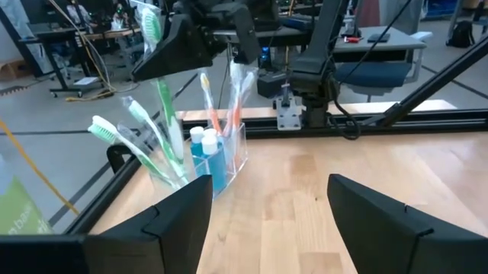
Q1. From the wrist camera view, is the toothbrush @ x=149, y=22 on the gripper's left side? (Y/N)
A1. Y

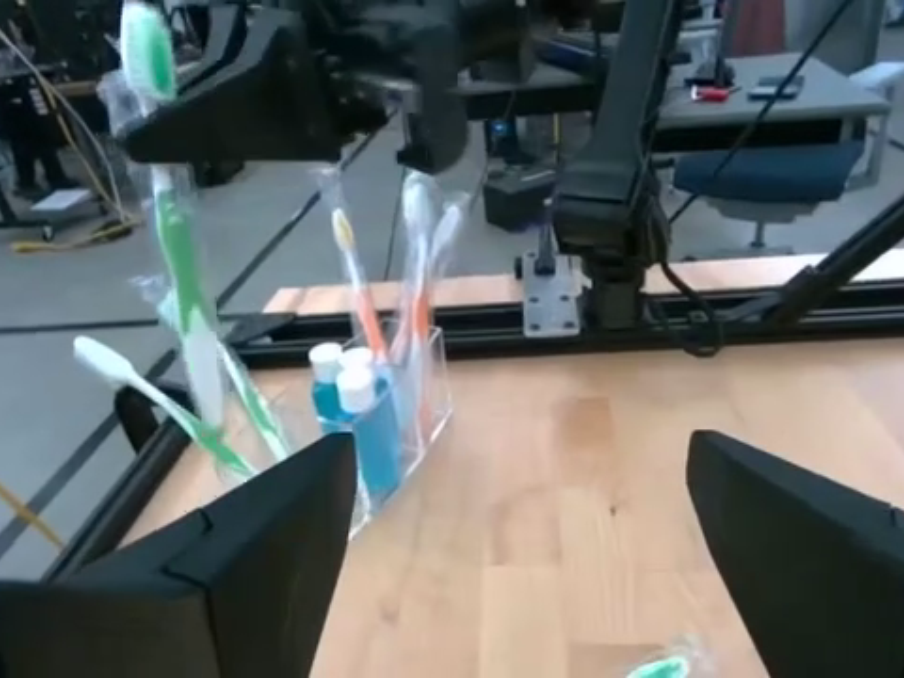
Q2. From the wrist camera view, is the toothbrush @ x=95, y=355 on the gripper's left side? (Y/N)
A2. Y

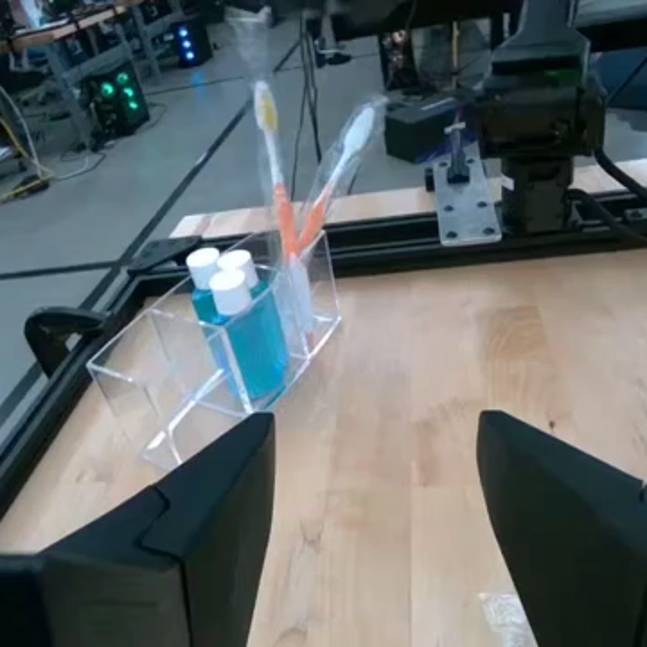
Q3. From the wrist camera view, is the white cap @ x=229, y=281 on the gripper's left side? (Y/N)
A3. Y

